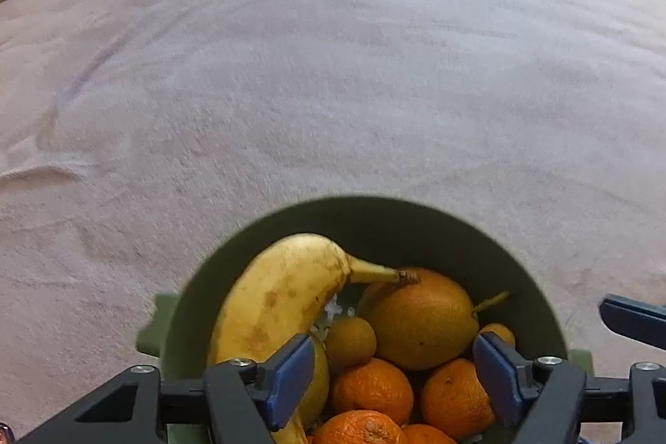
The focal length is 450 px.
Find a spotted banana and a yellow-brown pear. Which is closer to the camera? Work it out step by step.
Spotted banana: pixel (272, 302), depth ≈ 18.1 cm
Yellow-brown pear: pixel (422, 315), depth ≈ 23.4 cm
Comparison: 18.1 < 23.4
Closer: spotted banana
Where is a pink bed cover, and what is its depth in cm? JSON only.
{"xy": [392, 45], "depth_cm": 52.4}
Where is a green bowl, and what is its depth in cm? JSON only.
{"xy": [385, 218], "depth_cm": 25.6}
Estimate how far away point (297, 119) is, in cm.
40.5
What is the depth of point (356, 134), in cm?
40.2
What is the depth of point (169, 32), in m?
0.495
